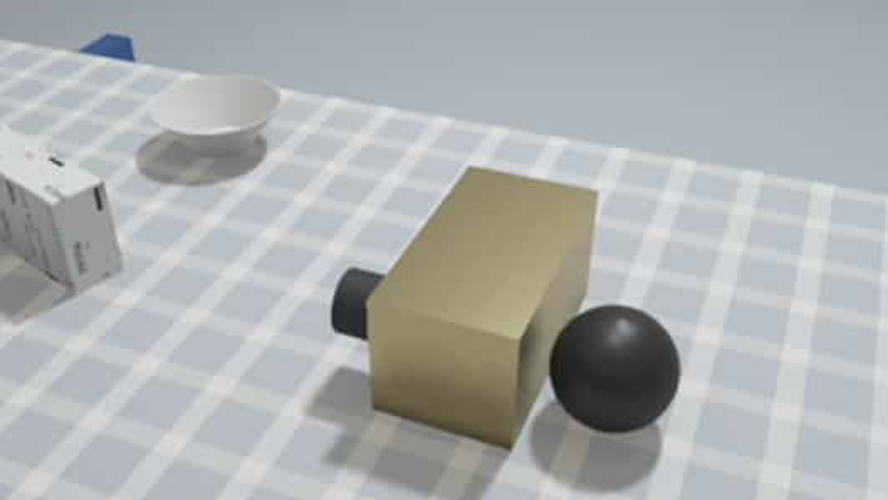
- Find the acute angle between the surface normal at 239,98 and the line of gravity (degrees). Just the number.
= 51
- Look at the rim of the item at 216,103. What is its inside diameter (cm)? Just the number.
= 8.5
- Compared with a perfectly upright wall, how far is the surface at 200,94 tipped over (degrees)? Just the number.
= 39
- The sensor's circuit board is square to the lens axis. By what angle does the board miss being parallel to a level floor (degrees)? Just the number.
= 55
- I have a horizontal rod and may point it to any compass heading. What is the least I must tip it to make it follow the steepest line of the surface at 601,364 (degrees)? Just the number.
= 49
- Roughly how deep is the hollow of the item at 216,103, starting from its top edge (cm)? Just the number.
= 2.8
